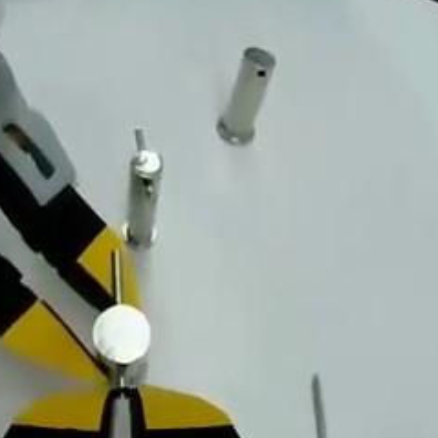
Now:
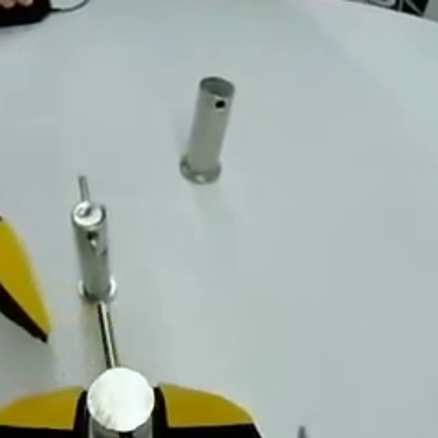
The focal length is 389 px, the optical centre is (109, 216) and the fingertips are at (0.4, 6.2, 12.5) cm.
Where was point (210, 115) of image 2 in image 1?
[250, 83]
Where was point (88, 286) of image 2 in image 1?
[133, 230]
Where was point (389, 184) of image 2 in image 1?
[408, 166]
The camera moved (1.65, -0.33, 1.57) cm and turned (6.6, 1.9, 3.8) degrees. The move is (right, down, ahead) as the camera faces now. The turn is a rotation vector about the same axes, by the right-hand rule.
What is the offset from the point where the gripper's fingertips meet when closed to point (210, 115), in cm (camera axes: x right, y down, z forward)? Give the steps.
Same point in image 1: (250, 83)
Lens distortion: too large to triangulate
Depth by eye ~ 19.5 cm
Right of the camera ~ 5.3 cm
Down from the camera ~ -5.3 cm
Offset = (right, down, depth) - fingertips = (5.3, -5.3, 19.5) - (0.4, 6.2, 12.5) = (4.9, -11.5, 7.0) cm
Between the fingers? no
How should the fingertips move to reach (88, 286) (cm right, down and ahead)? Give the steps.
Same point in image 1: (133, 230)
Lens distortion: small
Without the rotation = (133, 230) rotated by (-6.6, -1.9, -3.8) degrees = (123, 274)
Disparity in x = 123 - 88 = 35 px
Pixels from centre = 123 - 109 = 14 px
Depth = (focal length * move right - pixels from centre * move ahead) / disparity = (389 * 1.65 - 14 * 1.57) / 35 = (641.85 - 21.98) / 35 = 619.87 / 35 = 17.7 cm
Right of the camera = (x - centre x) * depth / focal length = (88 - 109) * 17.7 / 389 = -1.0 cm
Down from the camera = (y - centre y) * depth / focal length = (286 - 216) * 17.7 / 389 = 3.2 cm
Offset = (right, down, depth) - fingertips = (-1.0, 3.2, 17.7) - (0.4, 6.2, 12.5) = (-1.4, -3.0, 5.2) cm
Between the fingers? no
